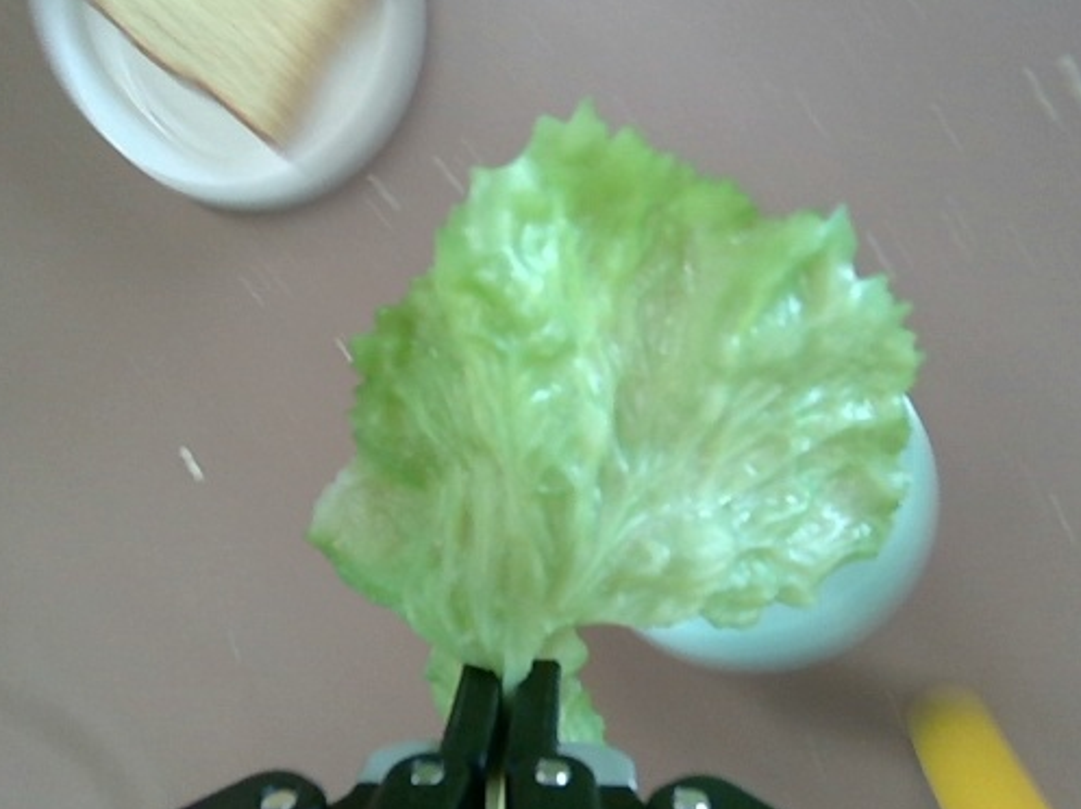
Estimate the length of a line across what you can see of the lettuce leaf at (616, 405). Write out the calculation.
Actual size ≈ 10.6 cm
Endpoints: (364, 595), (851, 229)
Size in the image = sqrt((851 - 364)^2 + (595 - 229)^2) = 609 px
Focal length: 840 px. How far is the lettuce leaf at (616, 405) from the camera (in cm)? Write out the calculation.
Distance from the camera = focal length * actual size / size in the image = 840 * 10.6 / 609 = 14.6 cm
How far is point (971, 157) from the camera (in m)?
0.43
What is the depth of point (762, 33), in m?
0.42
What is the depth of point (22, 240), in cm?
49.5
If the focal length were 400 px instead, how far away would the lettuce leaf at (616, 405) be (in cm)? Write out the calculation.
Distance from the camera = focal length * actual size / size in the image = 400 * 10.6 / 609 = 7.0 cm
